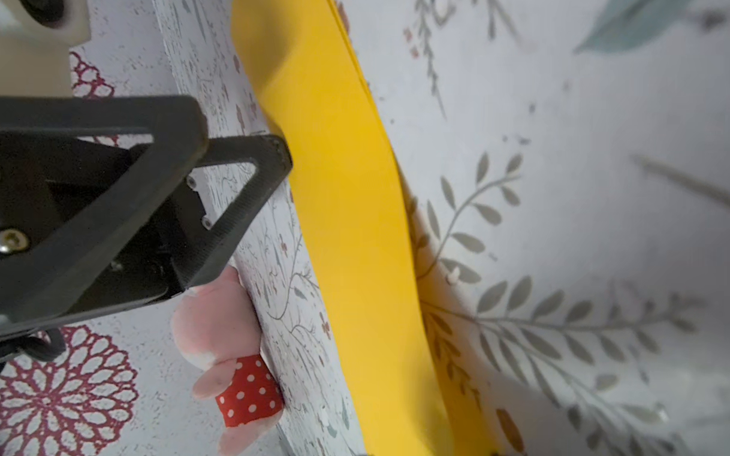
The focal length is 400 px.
point (x=537, y=197) distance from viewpoint: 0.06 m.
point (x=706, y=157) depth value: 0.04 m.
est. distance point (x=527, y=419) to point (x=556, y=13): 0.07 m.
sensor-to-point (x=147, y=381) distance: 0.68 m.
nearest to cam (point (x=346, y=441)|point (x=349, y=98)): Point (x=349, y=98).
camera depth of point (x=556, y=13): 0.05 m.
